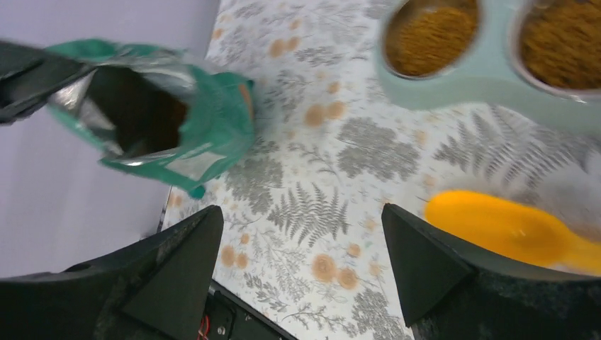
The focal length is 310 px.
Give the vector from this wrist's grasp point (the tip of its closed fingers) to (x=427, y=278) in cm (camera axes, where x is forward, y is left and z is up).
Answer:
(-5.3, -4.0, -1.5)

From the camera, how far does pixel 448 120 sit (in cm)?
37.2

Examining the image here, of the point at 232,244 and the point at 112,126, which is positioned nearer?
the point at 112,126

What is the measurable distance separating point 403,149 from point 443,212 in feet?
0.372

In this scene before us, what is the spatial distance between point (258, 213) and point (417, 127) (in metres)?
0.303

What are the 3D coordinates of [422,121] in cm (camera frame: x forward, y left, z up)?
(39.2, -15.2, 6.7)

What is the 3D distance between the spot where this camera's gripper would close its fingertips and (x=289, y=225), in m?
0.355

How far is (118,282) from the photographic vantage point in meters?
0.067

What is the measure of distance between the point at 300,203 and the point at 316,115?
14.5 centimetres

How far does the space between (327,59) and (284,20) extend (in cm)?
15.3

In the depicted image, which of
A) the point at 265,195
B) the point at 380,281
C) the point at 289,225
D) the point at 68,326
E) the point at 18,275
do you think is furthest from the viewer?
the point at 18,275

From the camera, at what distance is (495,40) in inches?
11.97

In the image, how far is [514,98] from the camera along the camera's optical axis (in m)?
0.310

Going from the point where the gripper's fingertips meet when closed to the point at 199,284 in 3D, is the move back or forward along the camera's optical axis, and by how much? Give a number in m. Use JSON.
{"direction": "back", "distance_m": 0.032}

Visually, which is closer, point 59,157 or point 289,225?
point 289,225

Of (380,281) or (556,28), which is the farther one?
(380,281)

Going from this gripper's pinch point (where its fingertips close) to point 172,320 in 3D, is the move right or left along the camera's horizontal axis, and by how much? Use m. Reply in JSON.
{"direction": "left", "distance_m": 0.040}

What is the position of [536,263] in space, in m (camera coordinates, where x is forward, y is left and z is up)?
(0.268, -0.206, -0.079)

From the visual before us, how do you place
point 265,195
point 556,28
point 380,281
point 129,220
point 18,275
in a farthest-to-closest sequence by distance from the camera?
point 129,220 → point 18,275 → point 265,195 → point 380,281 → point 556,28

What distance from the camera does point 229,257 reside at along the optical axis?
0.573 metres

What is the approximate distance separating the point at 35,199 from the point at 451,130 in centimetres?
77.8

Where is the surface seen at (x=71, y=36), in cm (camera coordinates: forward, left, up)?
(61.4, 46.9, 27.8)

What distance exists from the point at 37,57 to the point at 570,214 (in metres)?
0.503

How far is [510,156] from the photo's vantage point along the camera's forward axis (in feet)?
1.069

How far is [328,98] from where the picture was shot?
49.1 centimetres

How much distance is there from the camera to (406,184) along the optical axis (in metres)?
0.391

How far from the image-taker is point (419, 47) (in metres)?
0.380
